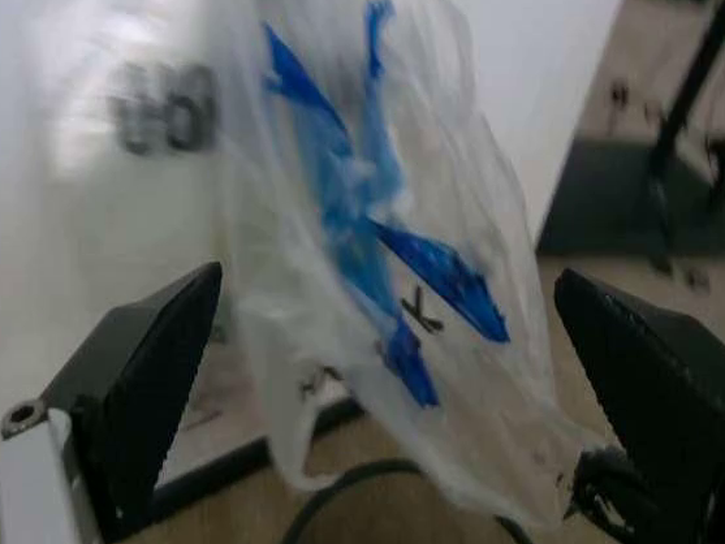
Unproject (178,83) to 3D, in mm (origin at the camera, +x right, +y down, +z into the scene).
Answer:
(-125, -96, 284)

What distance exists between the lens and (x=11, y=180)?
30.7cm

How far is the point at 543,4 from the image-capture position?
509 millimetres

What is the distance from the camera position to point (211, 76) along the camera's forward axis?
29.6cm

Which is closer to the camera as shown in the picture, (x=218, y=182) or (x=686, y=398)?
(x=686, y=398)

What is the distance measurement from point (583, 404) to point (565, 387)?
0.037 metres

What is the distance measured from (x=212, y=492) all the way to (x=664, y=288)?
1084 mm

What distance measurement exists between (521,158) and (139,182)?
0.518m

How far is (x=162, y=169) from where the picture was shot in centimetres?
29.5

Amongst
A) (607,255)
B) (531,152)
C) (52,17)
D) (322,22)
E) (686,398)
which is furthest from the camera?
(607,255)

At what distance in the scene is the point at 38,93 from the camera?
29.3 cm

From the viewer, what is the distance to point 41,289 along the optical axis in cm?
35.2

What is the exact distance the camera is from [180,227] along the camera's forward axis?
317 mm

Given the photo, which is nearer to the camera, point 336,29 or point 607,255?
point 336,29

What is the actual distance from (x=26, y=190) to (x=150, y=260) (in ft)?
0.345

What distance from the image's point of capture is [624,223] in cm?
110.3

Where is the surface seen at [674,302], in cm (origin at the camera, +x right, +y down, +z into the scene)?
(74.7, 5.5, 101.8)

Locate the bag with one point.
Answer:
(370, 223)
